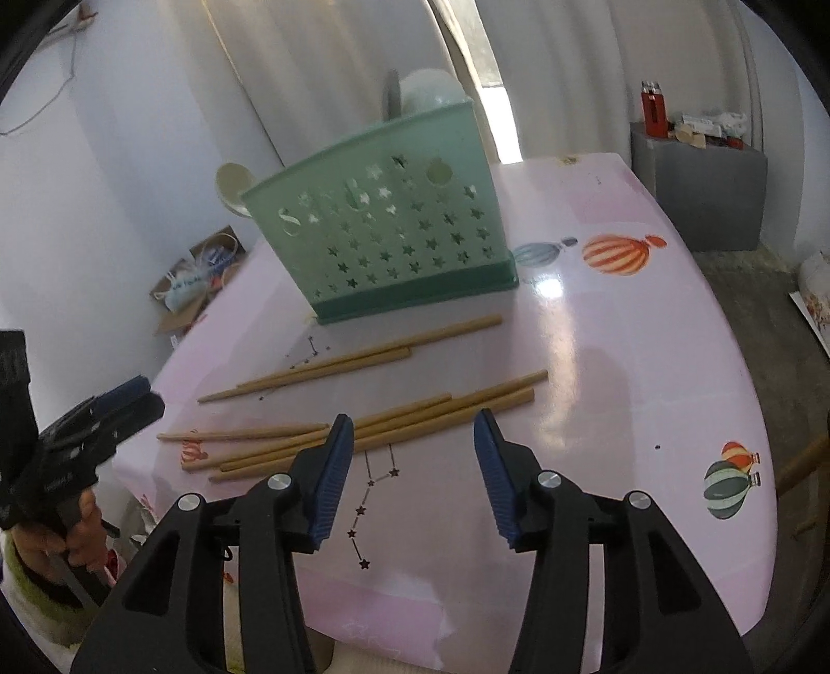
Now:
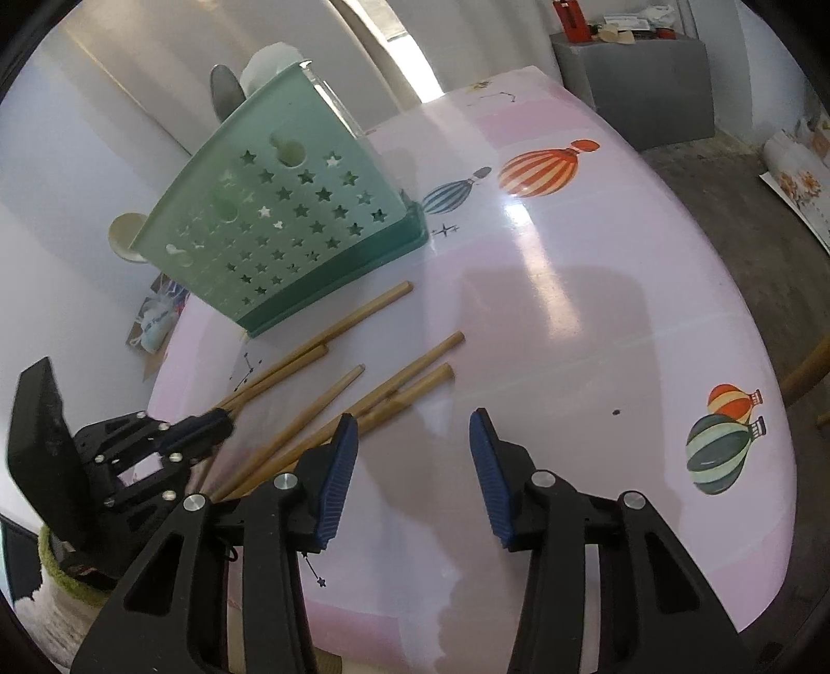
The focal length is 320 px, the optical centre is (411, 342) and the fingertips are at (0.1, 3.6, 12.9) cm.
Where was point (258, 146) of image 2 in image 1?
[413, 154]
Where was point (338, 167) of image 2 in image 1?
[472, 200]
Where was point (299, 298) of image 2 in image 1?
[385, 301]
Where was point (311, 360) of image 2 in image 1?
[391, 359]
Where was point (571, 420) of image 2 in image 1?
[618, 452]
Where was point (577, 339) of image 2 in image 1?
[629, 392]
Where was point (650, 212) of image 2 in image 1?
[696, 307]
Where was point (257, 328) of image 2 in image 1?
[331, 317]
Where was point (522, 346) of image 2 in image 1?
[588, 389]
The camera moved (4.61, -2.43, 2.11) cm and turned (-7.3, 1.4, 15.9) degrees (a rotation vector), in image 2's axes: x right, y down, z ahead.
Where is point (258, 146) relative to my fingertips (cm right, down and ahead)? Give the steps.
Same point in image 1: (413, 154)
Lens distortion: too large to triangulate
Depth ≈ 13.5 cm
Right of the camera ≈ -8.3 cm
Down from the camera ≈ -10.7 cm
From the fingertips = (right, down, depth) − fingertips = (-8.3, -10.7, 13.5) − (0.1, 3.6, 12.9) = (-8.4, -14.3, 0.6) cm
Between the fingers? no
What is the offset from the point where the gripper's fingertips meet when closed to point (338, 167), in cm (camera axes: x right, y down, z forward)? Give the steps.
Same point in image 1: (472, 200)
Lens distortion: too large to triangulate
Depth ≈ 15.8 cm
Right of the camera ≈ -4.1 cm
Down from the camera ≈ -9.9 cm
From the fingertips = (right, down, depth) − fingertips = (-4.1, -9.9, 15.8) − (0.1, 3.6, 12.9) = (-4.2, -13.5, 2.9) cm
Between the fingers? no
